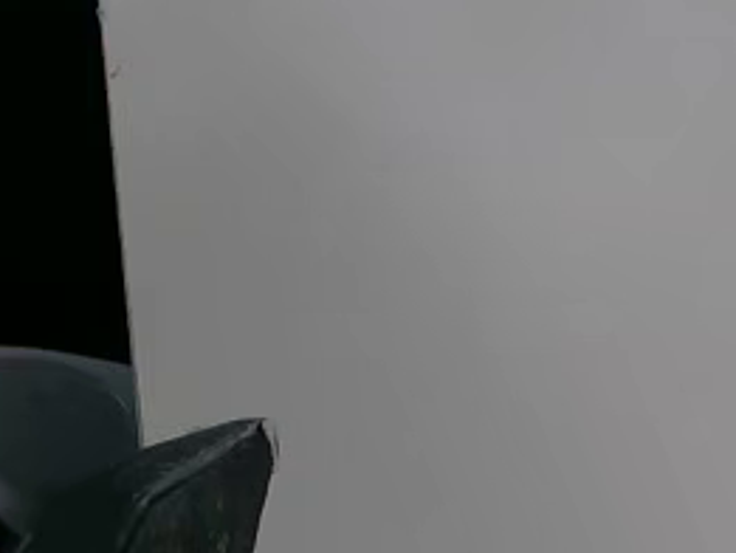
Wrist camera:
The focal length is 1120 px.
Input: Report the depth value at the spot at (252,311).
Output: 20.0 cm.
Input: Report the depth value at the spot at (190,238).
Output: 21.7 cm.
Input: Report the depth value at the spot at (221,331).
Output: 19.9 cm.
